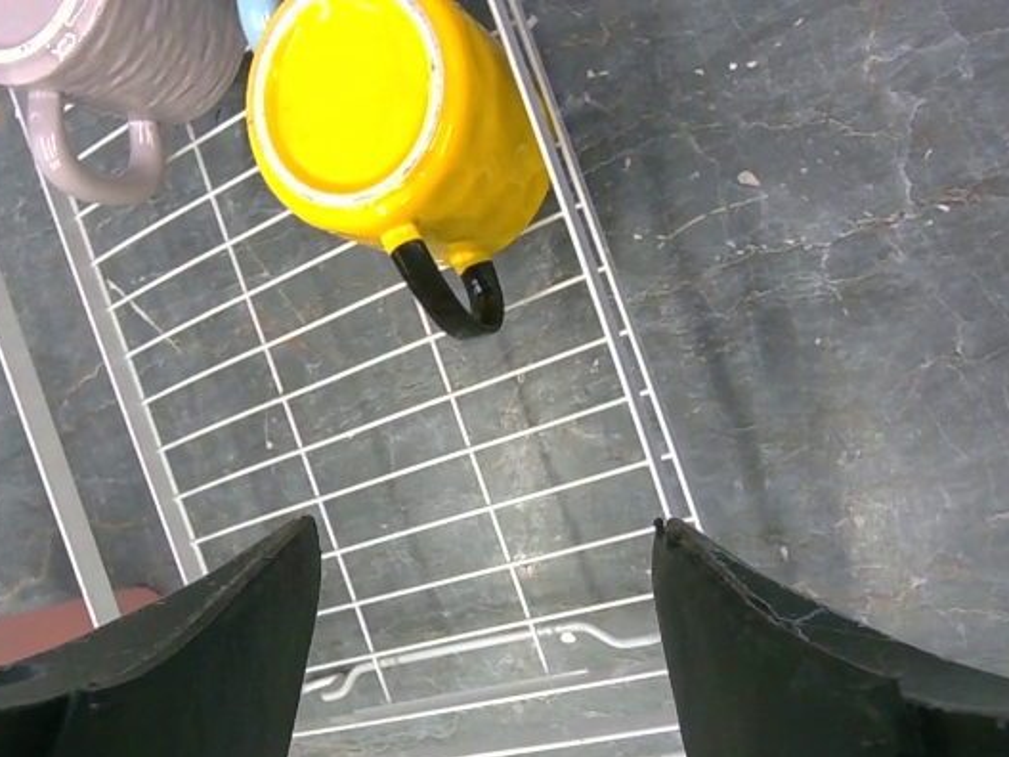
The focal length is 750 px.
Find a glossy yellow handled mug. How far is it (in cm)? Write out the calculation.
Location: (388, 125)
Endpoints: (337, 234), (490, 38)
Size in the image = √((490 − 337)² + (234 − 38)²) = 249 px
Real size ≈ 7.7 cm
Depth = focal length × real size / size in the image = 750 × 7.7 / 249 = 23.2 cm
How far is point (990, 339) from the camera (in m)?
0.289
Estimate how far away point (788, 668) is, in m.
0.084
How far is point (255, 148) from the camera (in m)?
0.247
